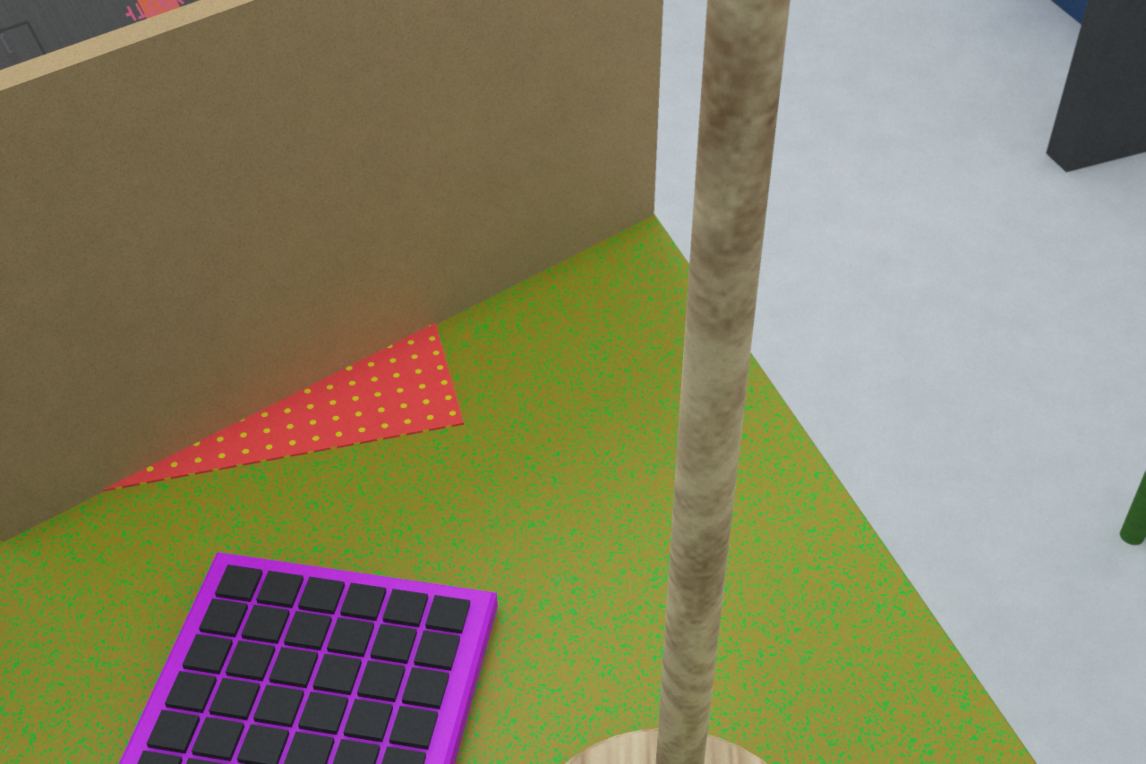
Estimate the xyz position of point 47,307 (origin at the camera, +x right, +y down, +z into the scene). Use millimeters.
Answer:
(-225, -32, 602)

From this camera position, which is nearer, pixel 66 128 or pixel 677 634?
pixel 677 634

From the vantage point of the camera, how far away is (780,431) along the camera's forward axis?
708 millimetres

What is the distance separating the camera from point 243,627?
1.992 ft

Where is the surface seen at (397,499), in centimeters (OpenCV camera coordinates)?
(-8.4, 5.7, 67.7)

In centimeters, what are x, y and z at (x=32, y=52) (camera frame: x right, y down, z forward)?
(-28.7, -17.5, 74.8)

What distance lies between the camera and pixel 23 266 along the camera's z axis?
0.584 metres

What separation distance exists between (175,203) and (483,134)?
0.545 ft

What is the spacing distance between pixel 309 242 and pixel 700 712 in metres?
0.331

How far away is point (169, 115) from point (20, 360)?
12.6cm

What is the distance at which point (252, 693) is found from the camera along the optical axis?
1.902ft

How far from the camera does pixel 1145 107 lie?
213.9 centimetres

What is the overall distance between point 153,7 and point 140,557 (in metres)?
0.316

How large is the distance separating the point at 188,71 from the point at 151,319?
121 mm

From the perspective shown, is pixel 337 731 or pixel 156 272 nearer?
pixel 337 731

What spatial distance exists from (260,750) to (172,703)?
4.5 cm

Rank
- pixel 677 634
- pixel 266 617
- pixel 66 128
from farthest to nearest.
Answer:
pixel 266 617
pixel 66 128
pixel 677 634

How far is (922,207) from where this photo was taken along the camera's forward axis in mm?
2117

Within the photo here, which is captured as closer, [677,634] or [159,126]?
[677,634]

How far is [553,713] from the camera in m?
0.592

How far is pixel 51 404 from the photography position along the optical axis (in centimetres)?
63.3

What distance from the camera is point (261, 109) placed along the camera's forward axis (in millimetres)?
615

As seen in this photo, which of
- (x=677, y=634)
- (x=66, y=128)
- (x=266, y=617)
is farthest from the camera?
(x=266, y=617)
